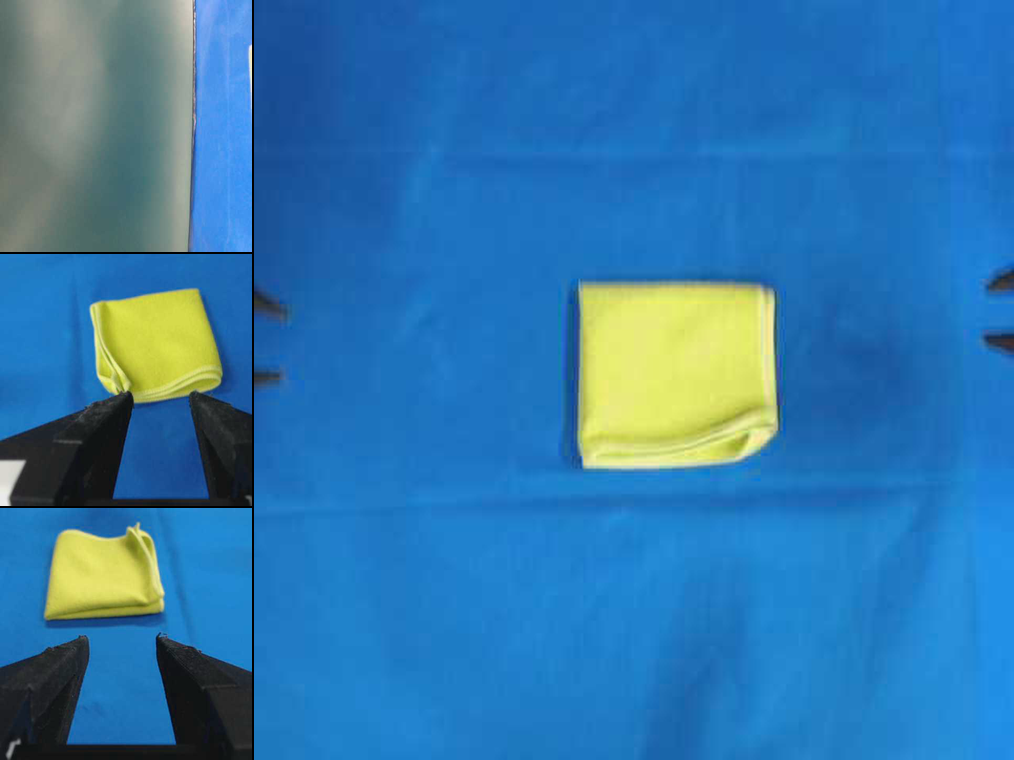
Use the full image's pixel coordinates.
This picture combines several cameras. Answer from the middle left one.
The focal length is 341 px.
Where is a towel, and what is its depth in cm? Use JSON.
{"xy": [155, 343], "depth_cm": 39.8}
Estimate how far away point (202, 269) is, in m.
0.476
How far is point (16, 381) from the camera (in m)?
0.398
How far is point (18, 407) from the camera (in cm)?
37.8
